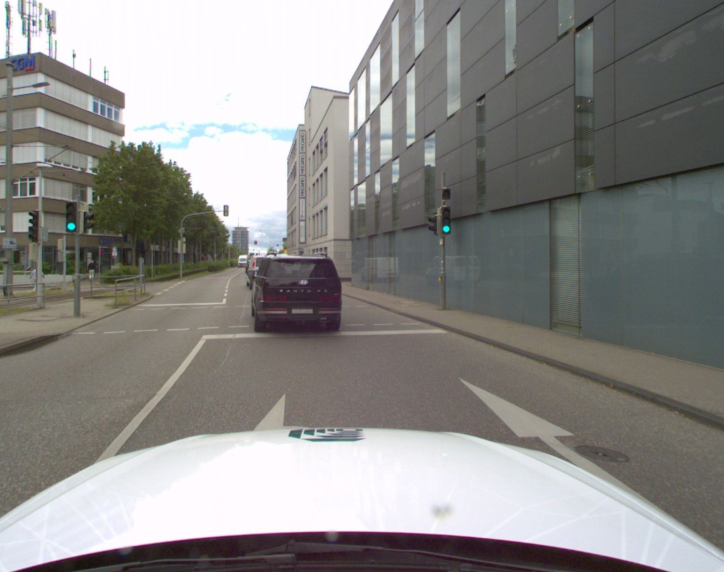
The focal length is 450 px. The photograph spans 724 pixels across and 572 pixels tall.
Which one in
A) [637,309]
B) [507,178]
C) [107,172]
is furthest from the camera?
[107,172]

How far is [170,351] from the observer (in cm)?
785

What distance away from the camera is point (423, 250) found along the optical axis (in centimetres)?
1741

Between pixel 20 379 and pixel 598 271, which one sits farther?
pixel 598 271

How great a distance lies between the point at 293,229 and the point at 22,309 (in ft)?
192

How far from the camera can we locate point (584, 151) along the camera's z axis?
9.22 meters

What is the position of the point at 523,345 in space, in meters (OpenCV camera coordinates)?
(2.79, 1.01, 8.46)

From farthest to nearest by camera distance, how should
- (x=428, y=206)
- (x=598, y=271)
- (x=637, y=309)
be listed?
(x=428, y=206), (x=598, y=271), (x=637, y=309)

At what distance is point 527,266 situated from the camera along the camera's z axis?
1113cm

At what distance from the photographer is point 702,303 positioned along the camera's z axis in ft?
23.2

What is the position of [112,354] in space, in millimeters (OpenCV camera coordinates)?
(-4330, 1168, 7552)

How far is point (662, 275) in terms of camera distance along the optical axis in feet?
25.2

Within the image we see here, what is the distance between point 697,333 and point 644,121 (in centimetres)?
336

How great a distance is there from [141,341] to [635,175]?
9451mm

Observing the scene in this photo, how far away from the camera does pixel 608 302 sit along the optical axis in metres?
8.76

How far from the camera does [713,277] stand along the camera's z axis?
22.6ft

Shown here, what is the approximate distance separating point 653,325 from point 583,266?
188cm

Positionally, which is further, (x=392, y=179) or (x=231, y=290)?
(x=231, y=290)

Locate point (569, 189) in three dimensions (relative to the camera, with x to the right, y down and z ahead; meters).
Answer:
(4.06, -1.92, 9.41)

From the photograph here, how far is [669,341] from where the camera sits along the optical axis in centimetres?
762

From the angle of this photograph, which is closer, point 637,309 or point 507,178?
point 637,309

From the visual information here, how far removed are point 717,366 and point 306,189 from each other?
165 feet

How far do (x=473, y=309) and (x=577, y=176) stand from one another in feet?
17.8
